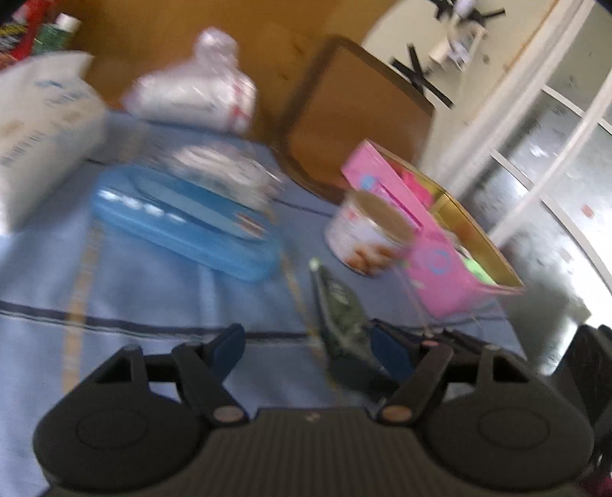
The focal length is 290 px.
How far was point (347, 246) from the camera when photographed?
0.277 metres

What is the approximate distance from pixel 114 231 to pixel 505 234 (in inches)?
28.60

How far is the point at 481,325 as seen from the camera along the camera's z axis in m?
0.372

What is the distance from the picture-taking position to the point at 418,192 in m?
0.515

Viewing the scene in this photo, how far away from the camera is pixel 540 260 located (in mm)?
501

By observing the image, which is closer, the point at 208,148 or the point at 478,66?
the point at 208,148

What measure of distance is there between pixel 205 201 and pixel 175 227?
0.090 ft

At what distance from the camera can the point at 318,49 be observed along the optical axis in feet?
1.224

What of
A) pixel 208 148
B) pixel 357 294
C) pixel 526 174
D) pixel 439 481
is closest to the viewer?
pixel 439 481

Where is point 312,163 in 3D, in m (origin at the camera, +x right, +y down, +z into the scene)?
(0.000, -0.162, 0.446)

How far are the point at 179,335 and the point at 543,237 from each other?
2.333 ft

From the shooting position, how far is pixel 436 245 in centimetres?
31.0

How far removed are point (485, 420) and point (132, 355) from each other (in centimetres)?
10.5

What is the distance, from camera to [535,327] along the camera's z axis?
19.46 inches

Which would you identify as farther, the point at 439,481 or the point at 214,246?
the point at 214,246

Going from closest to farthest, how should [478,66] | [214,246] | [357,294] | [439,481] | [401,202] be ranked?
[439,481], [214,246], [357,294], [401,202], [478,66]

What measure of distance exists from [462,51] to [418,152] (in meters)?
0.276

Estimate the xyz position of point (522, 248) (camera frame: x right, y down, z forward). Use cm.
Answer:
(50.0, -3.2, 54.0)

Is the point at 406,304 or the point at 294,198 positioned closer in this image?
the point at 406,304

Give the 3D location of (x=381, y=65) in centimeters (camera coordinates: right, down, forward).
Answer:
(13.1, -37.0, 43.1)

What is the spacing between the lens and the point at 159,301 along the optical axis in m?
0.152

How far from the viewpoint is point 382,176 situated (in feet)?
1.287

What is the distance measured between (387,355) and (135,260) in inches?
6.29
